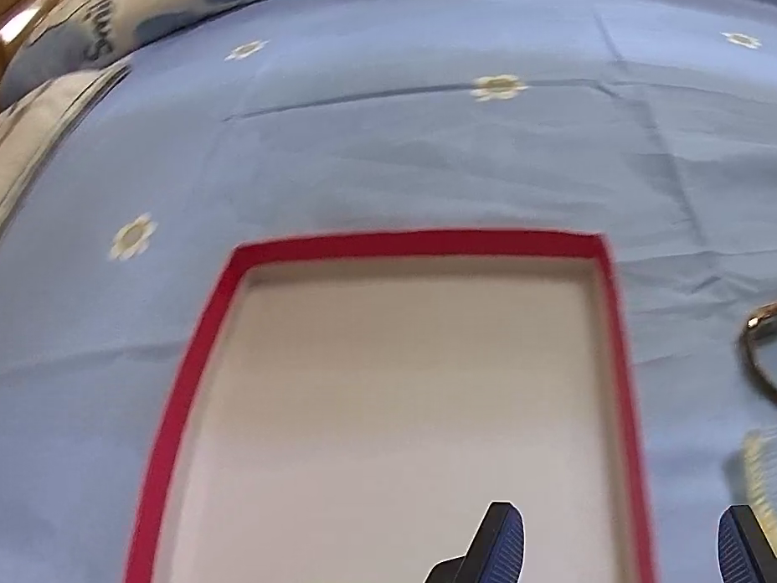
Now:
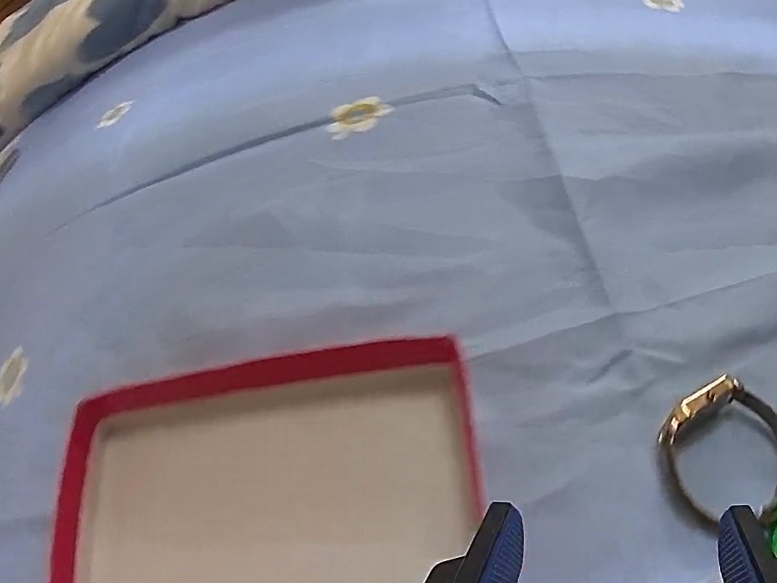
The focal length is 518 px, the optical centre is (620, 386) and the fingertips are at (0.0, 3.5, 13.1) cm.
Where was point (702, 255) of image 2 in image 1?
[772, 226]
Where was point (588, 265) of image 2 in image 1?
[689, 218]
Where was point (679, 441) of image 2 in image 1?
[753, 340]
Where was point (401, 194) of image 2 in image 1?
[542, 148]
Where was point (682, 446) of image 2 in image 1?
[756, 344]
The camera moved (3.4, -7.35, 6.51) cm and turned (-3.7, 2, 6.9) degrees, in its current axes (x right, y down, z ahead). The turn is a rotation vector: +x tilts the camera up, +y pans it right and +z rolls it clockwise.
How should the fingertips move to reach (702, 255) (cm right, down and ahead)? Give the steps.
Match in image 1: (772, 226)
Lens distortion: too large to triangulate
Estimated depth ≈ 26.1 cm
Right of the camera ≈ 4.2 cm
Down from the camera ≈ -6.8 cm
Offset = (right, down, depth) - fingertips = (4.2, -6.8, 26.1) - (0.0, 3.5, 13.1) = (4.2, -10.3, 13.0) cm
If I closed now, would that point be between the fingertips? no
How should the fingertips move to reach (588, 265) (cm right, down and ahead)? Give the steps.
Match in image 1: (689, 218)
Lens distortion: too large to triangulate
Estimated depth ≈ 24.6 cm
Right of the camera = (x - centre x) * depth / focal length = (588 - 620) * 24.6 / 518 = -1.5 cm
Down from the camera = (y - centre y) * depth / focal length = (265 - 386) * 24.6 / 518 = -5.7 cm
Offset = (right, down, depth) - fingertips = (-1.5, -5.7, 24.6) - (0.0, 3.5, 13.1) = (-1.5, -9.2, 11.5) cm
If I closed now, would that point be between the fingertips? no
